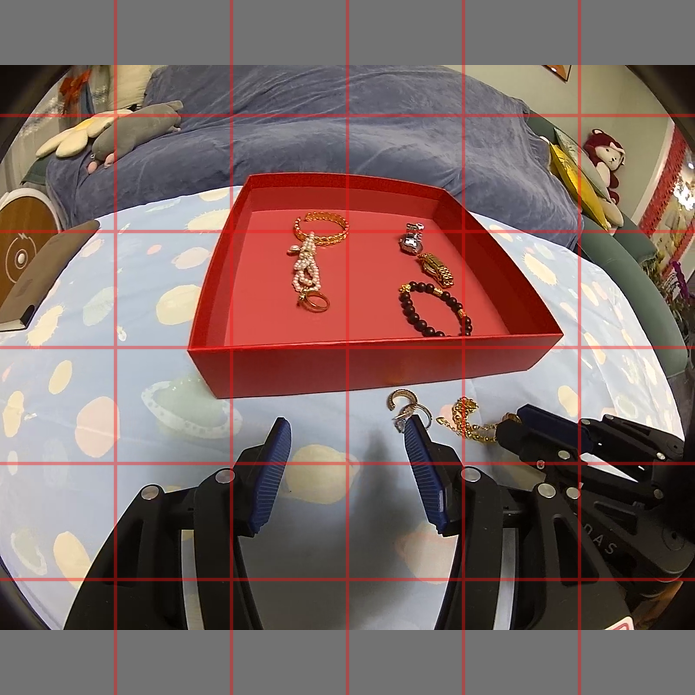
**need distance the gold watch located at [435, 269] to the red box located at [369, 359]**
5.7 in

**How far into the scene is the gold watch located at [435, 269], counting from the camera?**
9.2 in

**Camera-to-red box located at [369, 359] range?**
5.4 in

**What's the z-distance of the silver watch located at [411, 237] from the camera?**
10.3 in

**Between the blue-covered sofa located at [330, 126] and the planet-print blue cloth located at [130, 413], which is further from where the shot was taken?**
the blue-covered sofa

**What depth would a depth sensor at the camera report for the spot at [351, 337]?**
7.3 in

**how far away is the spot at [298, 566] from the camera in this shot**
4.0 in

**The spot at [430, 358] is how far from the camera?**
5.7 in

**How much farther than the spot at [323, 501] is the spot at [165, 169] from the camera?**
15.6 in

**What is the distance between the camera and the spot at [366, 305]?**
8.1 in

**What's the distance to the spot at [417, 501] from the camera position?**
5.1 in

